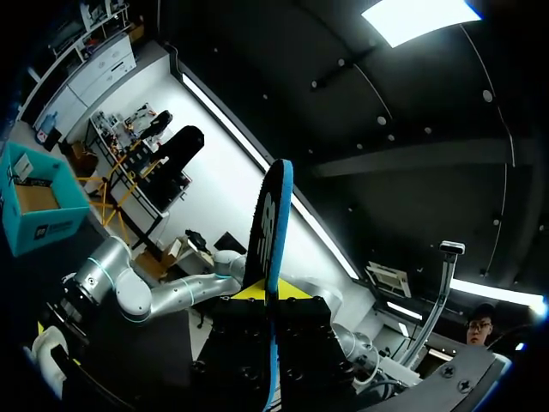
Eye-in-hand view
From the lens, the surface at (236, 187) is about 3.23 m away.
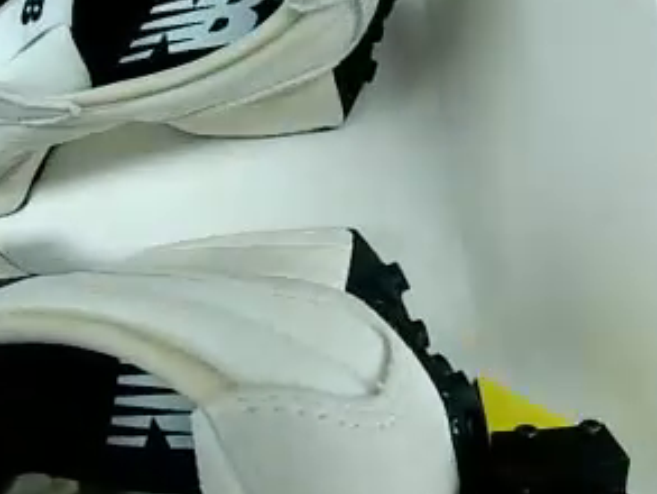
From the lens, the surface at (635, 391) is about 0.09 m away.
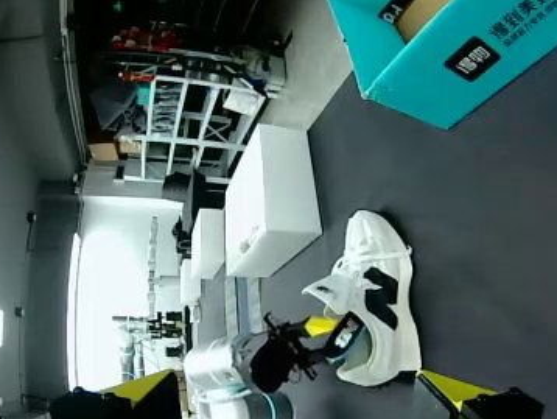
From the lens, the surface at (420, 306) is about 0.44 m away.
